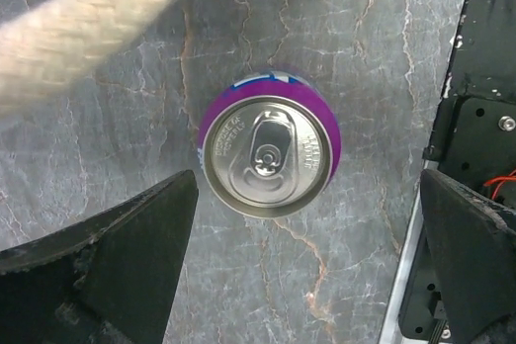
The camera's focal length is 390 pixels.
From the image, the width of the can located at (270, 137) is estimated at 0.06 meters.
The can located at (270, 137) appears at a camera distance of 0.16 meters.
